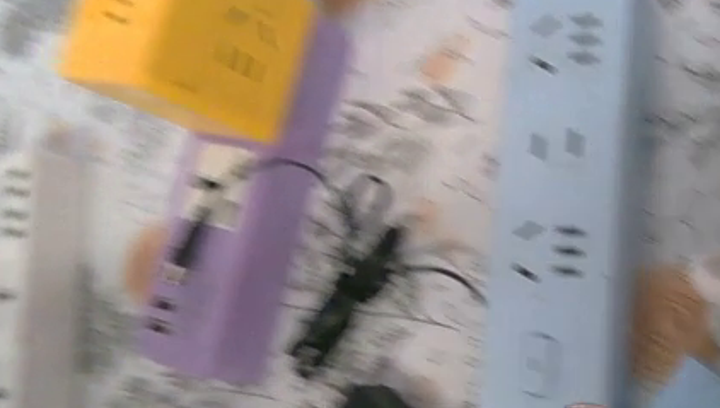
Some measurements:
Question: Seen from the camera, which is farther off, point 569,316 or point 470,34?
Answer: Point 470,34

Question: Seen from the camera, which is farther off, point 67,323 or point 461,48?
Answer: Point 67,323

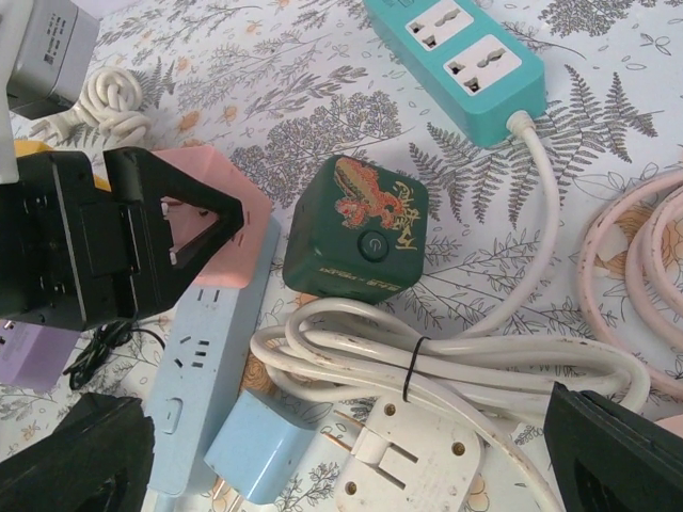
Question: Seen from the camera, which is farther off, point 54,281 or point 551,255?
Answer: Point 551,255

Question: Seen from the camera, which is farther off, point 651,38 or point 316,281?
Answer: Point 651,38

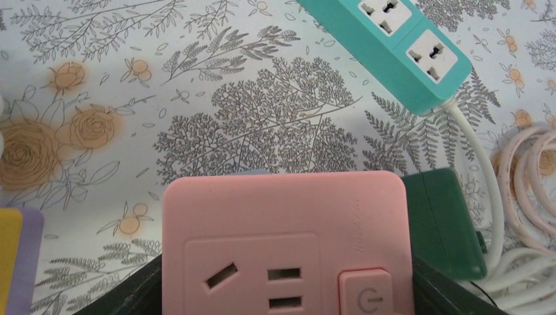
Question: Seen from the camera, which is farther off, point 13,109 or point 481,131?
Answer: Point 481,131

